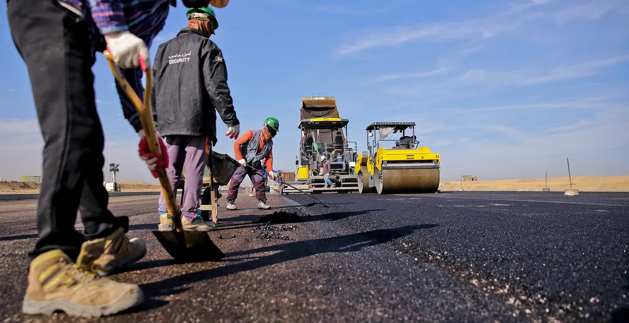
### As seen in the photo, which lies farther from the camera: the purple trousers @ (193,171) or the shovel @ (177,236)?
A. the purple trousers
B. the shovel
A. the purple trousers

### How distant is the shovel @ (177,236) from the purple trousers @ (193,171)?
A. 1.01 m
B. 0.48 m
A. 1.01 m

### which is deeper pixel (178,97) or pixel (59,86)
A. pixel (59,86)
B. pixel (178,97)
B. pixel (178,97)

### I'd like to know which is nearer the camera: the red glove @ (152,156) or pixel (200,79).
A. the red glove @ (152,156)
B. pixel (200,79)
A. the red glove @ (152,156)

### From where this photo was taken, how far away is pixel (72,78)?
A. 1.55 m
B. 0.44 m
C. 2.91 m
D. 0.82 m
A. 1.55 m

